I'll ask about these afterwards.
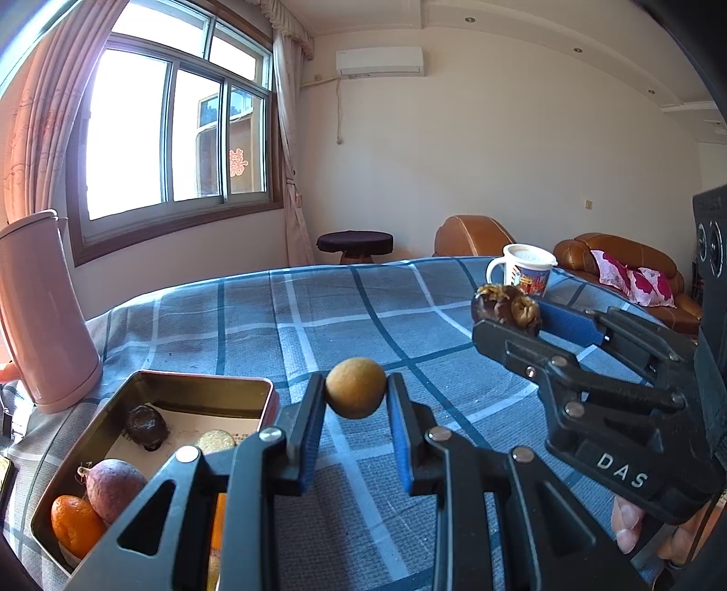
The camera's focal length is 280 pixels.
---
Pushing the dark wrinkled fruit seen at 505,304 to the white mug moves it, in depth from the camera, farther
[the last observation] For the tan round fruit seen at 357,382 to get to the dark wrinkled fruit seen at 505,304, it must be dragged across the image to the right.
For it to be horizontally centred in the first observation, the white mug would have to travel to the left.
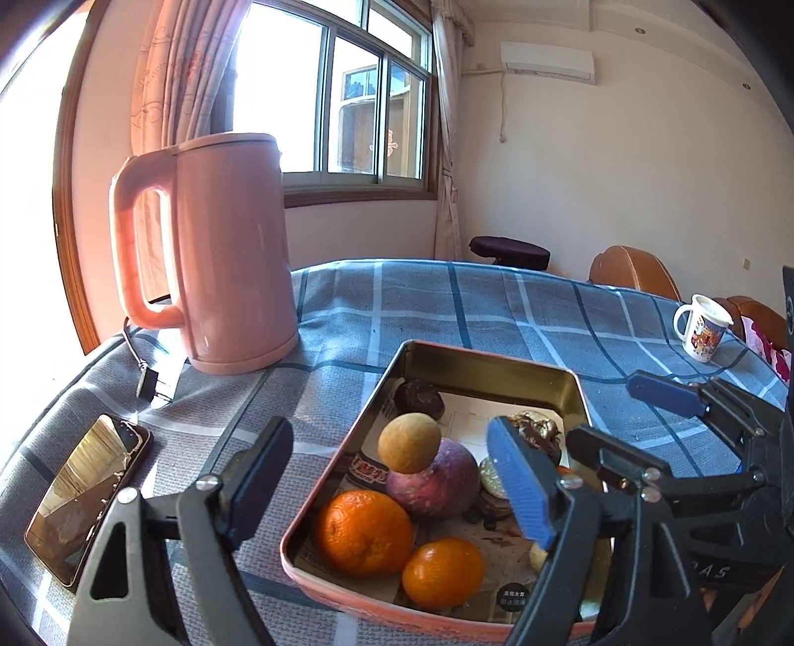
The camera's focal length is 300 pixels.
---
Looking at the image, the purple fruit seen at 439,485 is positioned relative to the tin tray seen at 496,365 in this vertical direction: down.
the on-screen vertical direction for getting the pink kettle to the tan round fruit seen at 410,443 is down
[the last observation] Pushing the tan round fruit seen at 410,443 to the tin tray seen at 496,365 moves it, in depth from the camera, farther
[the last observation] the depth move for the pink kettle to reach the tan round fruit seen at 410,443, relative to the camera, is closer
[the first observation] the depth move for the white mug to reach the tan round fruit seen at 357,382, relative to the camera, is closer
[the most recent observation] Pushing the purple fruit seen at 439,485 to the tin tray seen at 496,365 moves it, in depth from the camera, farther
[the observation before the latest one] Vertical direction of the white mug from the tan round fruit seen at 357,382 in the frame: up
